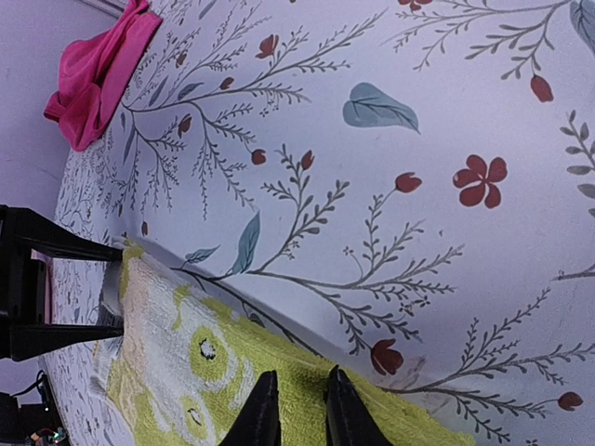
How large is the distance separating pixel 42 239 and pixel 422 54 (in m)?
0.225

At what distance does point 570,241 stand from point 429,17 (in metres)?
0.092

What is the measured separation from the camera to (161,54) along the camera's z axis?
0.817 feet

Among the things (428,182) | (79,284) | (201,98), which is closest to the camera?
(428,182)

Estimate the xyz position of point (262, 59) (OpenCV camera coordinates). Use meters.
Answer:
(-0.019, -0.084, 0.150)

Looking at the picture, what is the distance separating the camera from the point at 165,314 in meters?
0.147

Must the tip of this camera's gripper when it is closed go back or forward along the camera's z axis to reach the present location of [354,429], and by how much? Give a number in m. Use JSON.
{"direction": "back", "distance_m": 0.033}

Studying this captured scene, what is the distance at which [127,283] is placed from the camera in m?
0.176

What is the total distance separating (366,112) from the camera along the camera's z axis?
10.8 centimetres

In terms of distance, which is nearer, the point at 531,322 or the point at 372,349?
the point at 531,322

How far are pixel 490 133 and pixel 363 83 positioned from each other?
5.1cm

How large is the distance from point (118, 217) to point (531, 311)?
10.71 inches

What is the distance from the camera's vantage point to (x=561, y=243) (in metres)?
0.064

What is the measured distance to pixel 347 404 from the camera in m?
0.070

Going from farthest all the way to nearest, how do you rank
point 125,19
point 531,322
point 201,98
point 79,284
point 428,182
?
point 125,19 > point 79,284 > point 201,98 > point 428,182 > point 531,322

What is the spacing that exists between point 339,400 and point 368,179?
0.069 meters

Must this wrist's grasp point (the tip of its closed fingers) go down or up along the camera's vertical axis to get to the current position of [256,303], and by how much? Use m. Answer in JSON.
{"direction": "up", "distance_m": 0.019}

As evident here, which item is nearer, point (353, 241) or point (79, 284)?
point (353, 241)

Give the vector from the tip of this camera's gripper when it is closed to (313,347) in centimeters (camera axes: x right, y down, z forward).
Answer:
(0.4, -0.7, 1.3)

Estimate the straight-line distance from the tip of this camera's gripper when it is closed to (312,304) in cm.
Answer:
2.8

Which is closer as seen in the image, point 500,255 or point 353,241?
point 500,255

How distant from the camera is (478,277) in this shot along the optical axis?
78 mm

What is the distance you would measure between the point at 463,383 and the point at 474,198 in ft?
0.175

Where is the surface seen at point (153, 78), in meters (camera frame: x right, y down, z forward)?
(-0.129, -0.127, 0.243)

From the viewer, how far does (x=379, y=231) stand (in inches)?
3.88

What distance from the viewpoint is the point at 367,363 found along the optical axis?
0.305 feet

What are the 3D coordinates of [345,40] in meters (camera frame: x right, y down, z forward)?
(0.020, -0.077, 0.120)
